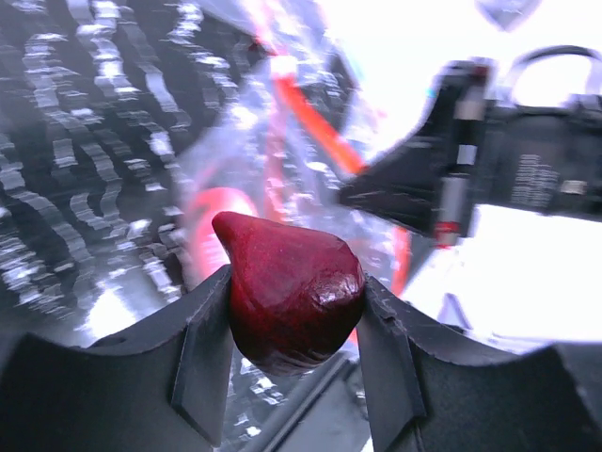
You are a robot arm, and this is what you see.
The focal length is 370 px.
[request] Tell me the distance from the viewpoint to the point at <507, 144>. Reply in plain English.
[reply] Somewhere near 19.2 centimeters.
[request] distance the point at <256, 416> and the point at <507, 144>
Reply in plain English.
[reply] ~41.6 centimeters
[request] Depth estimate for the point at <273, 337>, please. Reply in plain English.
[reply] Somewhere near 10.9 centimeters.
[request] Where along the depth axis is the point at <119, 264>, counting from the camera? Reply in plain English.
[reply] About 38.4 centimeters from the camera.
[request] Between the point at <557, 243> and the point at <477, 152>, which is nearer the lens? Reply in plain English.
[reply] Should be the point at <477, 152>.
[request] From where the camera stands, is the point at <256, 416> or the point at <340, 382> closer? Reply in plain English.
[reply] The point at <256, 416> sits closer.
